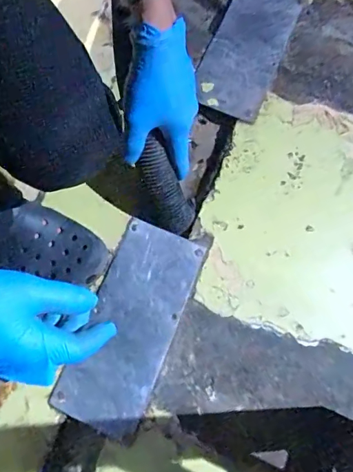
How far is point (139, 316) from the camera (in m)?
0.536
